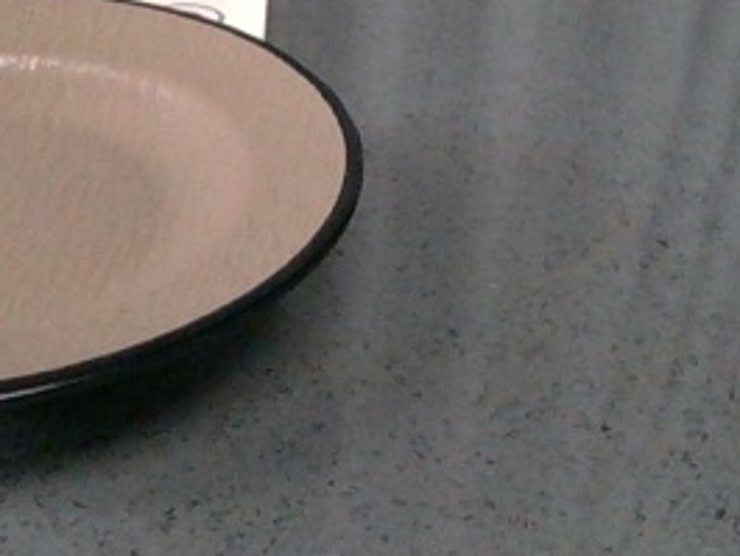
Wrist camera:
What depth does the camera see the spot at pixel (x=185, y=230) at, in centimetres? Return JSON.
Answer: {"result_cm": 30.9}
I want to know how far the spot at pixel (x=291, y=523) is from the camera. Use centimetres. Return JSON.
Answer: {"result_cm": 25.6}
Where along the depth axis is the spot at pixel (x=141, y=110), counting from the camera, in centimetres? Return JSON.
Answer: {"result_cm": 35.8}
Check which of the spot at pixel (x=143, y=356) and the spot at pixel (x=96, y=138) is farther from the camera. Return JSON.
Answer: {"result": "spot at pixel (x=96, y=138)"}
Between the spot at pixel (x=660, y=202) and the spot at pixel (x=174, y=213), how far is it, in centimetres? Return JSON.
Answer: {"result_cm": 18.0}
Of the spot at pixel (x=660, y=202) and the spot at pixel (x=174, y=213), which sits deeper in the scene? Return JSON.
Answer: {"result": "spot at pixel (x=660, y=202)"}
